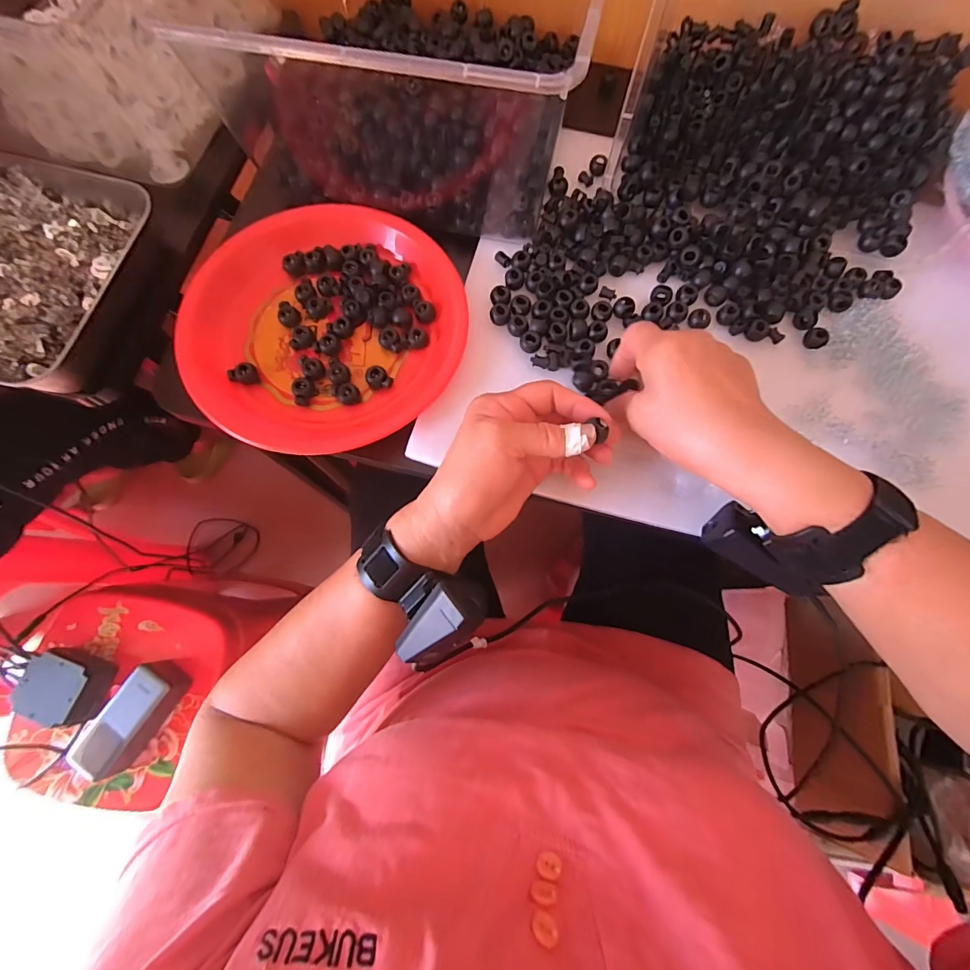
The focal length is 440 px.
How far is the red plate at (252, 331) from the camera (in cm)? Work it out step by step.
Edges: (173, 331), (468, 329)
Actual span ≈ 24.7 cm
Apparent span = √((468 - 173)² + (331 - 329)²) = 295 px
Depth = focal length × actual span / apparent span = 440 × 24.7 / 295 = 36.8 cm
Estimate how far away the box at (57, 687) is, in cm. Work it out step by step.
Edges: (13, 688), (111, 687)
Actual span ≈ 12.8 cm
Apparent span = √((111 - 13)² + (688 - 687)²) = 98 px
Depth = focal length × actual span / apparent span = 440 × 12.8 / 98 = 57.5 cm
